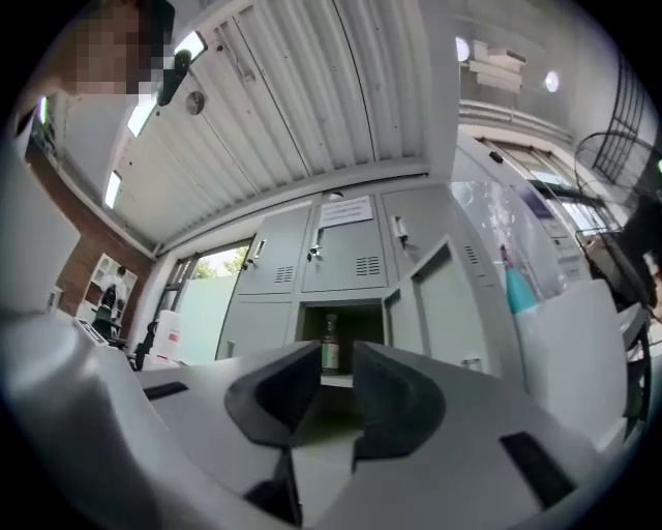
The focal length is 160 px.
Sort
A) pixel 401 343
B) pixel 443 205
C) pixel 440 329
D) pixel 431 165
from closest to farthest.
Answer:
pixel 440 329 → pixel 401 343 → pixel 443 205 → pixel 431 165

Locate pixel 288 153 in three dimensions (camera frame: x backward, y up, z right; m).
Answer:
(-1.386, 1.164, -0.499)

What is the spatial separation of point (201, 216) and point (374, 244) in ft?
9.752

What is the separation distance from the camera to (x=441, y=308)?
0.655 ft

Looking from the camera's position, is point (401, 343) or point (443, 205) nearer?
point (401, 343)

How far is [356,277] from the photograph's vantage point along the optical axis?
448 mm

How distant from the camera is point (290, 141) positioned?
127.5cm

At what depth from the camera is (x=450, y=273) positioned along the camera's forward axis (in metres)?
0.189

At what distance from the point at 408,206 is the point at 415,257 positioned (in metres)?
0.231

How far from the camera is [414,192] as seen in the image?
570mm

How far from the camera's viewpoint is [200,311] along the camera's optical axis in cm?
173.3

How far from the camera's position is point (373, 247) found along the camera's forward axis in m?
0.485

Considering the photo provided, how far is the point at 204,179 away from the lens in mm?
1532

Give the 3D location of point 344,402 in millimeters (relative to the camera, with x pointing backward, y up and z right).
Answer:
(-570, -609, 39)

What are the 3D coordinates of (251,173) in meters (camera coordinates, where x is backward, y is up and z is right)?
(-1.549, 1.083, -0.986)

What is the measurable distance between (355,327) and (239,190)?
6.997 feet

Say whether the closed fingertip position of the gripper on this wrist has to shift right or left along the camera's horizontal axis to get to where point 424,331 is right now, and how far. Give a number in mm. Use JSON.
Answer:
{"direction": "right", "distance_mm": 148}

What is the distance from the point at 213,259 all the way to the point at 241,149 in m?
1.830

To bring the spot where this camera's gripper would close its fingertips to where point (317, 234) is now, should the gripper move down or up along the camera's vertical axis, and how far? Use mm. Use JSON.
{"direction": "up", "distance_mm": 174}

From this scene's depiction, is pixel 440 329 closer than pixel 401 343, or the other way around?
pixel 440 329

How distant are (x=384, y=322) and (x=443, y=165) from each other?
5.118 feet

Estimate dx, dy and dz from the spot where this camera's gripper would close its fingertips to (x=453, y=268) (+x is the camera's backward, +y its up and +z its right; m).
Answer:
(-0.077, 0.049, 0.166)

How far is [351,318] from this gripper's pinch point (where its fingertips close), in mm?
533

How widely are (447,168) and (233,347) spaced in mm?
1940

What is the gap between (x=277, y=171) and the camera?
5.104ft

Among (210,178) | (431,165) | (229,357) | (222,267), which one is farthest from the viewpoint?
(222,267)

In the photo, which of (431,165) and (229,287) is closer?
(431,165)
